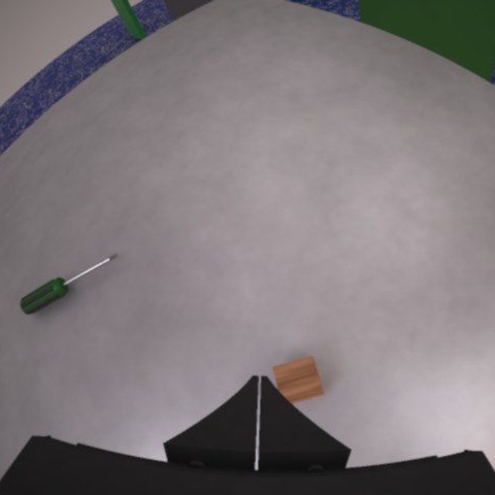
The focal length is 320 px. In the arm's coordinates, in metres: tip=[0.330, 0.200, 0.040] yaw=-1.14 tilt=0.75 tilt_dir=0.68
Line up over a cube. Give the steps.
Cube: pixel (299, 380)
Going straight down, the gripper lands at: (287, 385)
Gap right in the image ~ 0.008 m
Gap up in the image ~ 0.004 m
Image right, in the arm's axes = (cos(yaw), sin(yaw)) = (cos(-1.14), sin(-1.14)) = (0.418, -0.909)
Image up, in the arm's axes = (-sin(yaw), cos(yaw)) = (0.909, 0.418)
Move = gap right * image right + gap up * image up = 0.008 * (0.418, -0.909) + 0.004 * (0.909, 0.418) = (0.007, -0.006) m
Goal = tip + move = (0.330, 0.200) + (0.007, -0.006) = (0.337, 0.194) m
Distance to move = sqrt(0.007**2 + (-0.006)**2) = 0.009 m
Lined up to begin with (within 0.02 m)? 0.009 < 0.02, so yes
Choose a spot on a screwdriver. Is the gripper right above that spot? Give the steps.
Screwdriver: pixel (54, 290)
Going straight down, the gripper lands at: (287, 385)
Gap right in the image ~ -0.277 m
Gap up in the image ~ 0.084 m
Image right, in the arm's axes = (cos(yaw), sin(yaw)) = (cos(-1.14), sin(-1.14)) = (0.418, -0.909)
Image up, in the arm's axes = (-sin(yaw), cos(yaw)) = (0.909, 0.418)
Move = gap right * image right + gap up * image up = -0.277 * (0.418, -0.909) + 0.084 * (0.909, 0.418) = (-0.039, 0.287) m
Goal = tip + move = (0.330, 0.200) + (-0.039, 0.287) = (0.291, 0.487) m
Distance to move = sqrt((-0.039)**2 + 0.287**2) = 0.290 m
Lined up (within 0.02 m)? 0.290 >= 0.02, so no
